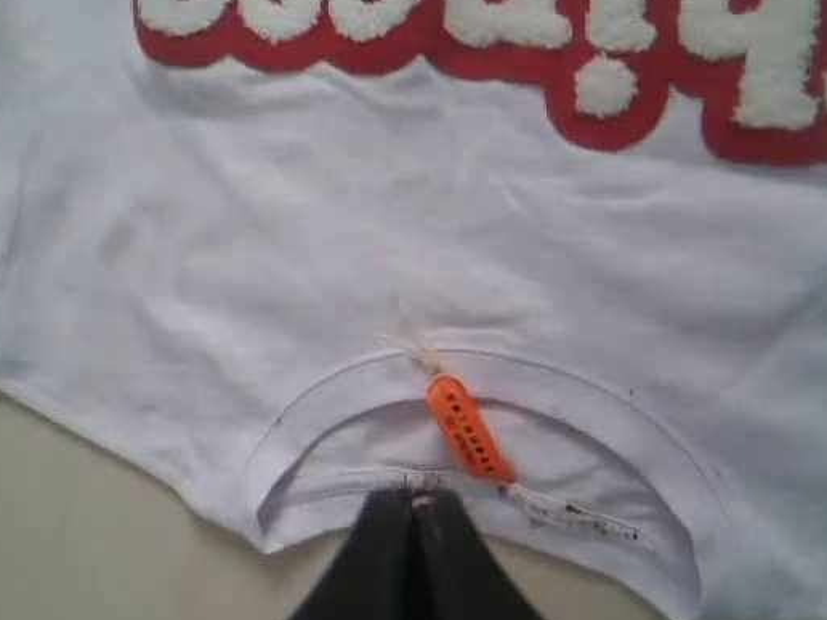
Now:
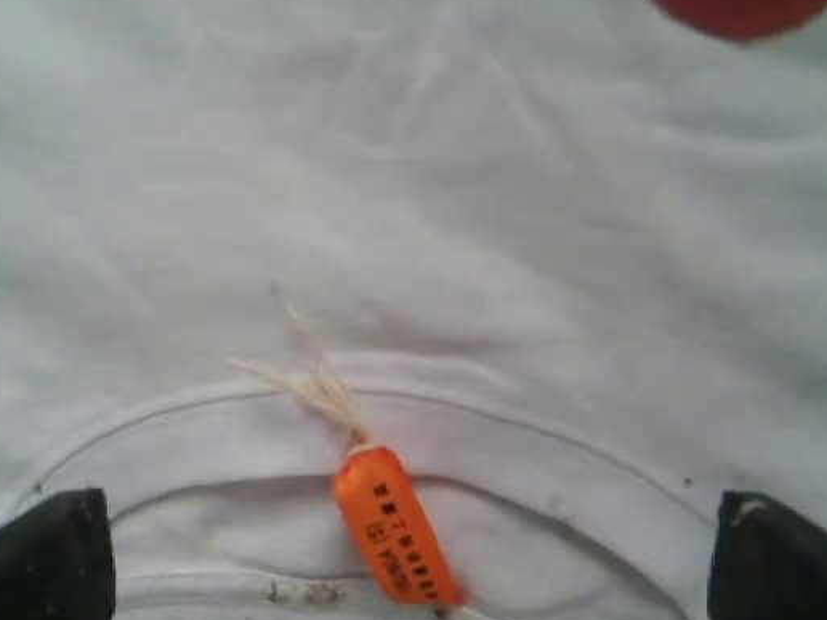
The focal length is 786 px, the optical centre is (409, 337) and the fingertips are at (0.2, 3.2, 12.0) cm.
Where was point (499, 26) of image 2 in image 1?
[491, 159]
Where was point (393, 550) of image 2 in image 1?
[461, 434]
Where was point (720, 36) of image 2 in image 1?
[600, 150]
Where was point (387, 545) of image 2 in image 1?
[457, 431]
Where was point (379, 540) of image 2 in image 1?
[452, 427]
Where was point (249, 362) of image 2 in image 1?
[383, 338]
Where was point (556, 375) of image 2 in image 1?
[546, 333]
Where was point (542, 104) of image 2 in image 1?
[519, 193]
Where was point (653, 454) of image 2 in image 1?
[608, 376]
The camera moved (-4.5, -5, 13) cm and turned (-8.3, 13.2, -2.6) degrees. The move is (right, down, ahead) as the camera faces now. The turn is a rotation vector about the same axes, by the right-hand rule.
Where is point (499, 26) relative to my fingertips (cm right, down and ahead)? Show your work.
Same point in image 1: (491, 159)
Lens distortion: small
With the camera's turn undone = (491, 159) rotated by (8.3, -13.2, 2.6) degrees = (320, 34)
Shift in x = 320 - 499 = -179 px
Pixels from centre = 320 - 409 = -89 px
Depth = (focal length · move right - pixels from centre · move ahead) / shift = (786 · (-4.5) - (-89) · 13) / (-179) = (-3537 - (-1157)) / (-179) = -2380 / (-179) = 13.3 cm
Right of the camera = (x - centre x) · depth / focal length = (499 - 409) · 13.3 / 786 = 1.5 cm
Down from the camera = (y - centre y) · depth / focal length = (26 - 337) · 13.3 / 786 = -5.3 cm
From the fingertips = (right, down, depth) - fingertips = (1.5, -5.3, 13.3) - (0.2, 3.2, 12.0) = (1.3, -8.5, 1.3) cm
Is that point where the fingertips would close? no
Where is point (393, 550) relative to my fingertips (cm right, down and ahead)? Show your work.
Same point in image 1: (461, 434)
Lens distortion: small
With the camera's turn undone = (461, 434) rotated by (8.3, -13.2, 2.6) degrees = (277, 318)
Shift in y = 318 - 550 = -232 px
Pixels from centre = 318 - 337 = -19 px
Depth = (focal length · move down - pixels from centre · move ahead) / shift = (786 · (-5) - (-19) · 13) / (-232) = (-3930 - (-247)) / (-232) = -3683 / (-232) = 15.9 cm
Right of the camera = (x - centre x) · depth / focal length = (393 - 409) · 15.9 / 786 = -0.3 cm
Down from the camera = (y - centre y) · depth / focal length = (550 - 337) · 15.9 / 786 = 4.3 cm
From the fingertips = (right, down, depth) - fingertips = (-0.3, 4.3, 15.9) - (0.2, 3.2, 12.0) = (-0.5, 1.1, 3.9) cm
Is that point where the fingertips would close? no
